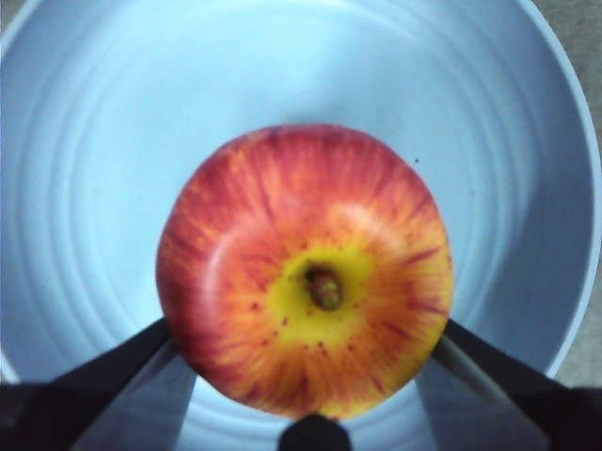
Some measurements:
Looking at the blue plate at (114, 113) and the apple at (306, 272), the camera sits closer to the apple.
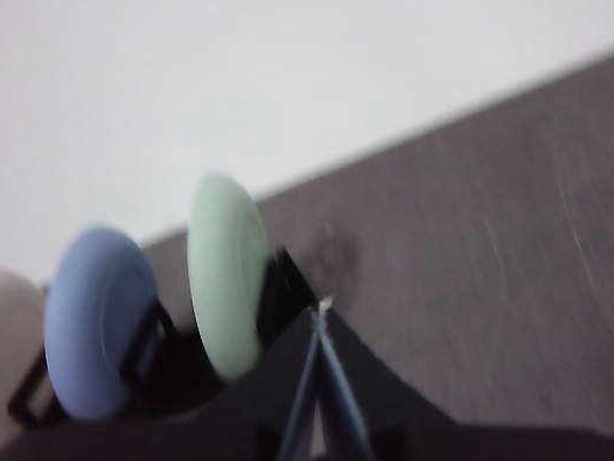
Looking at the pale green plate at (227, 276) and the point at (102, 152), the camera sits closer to the pale green plate at (227, 276).
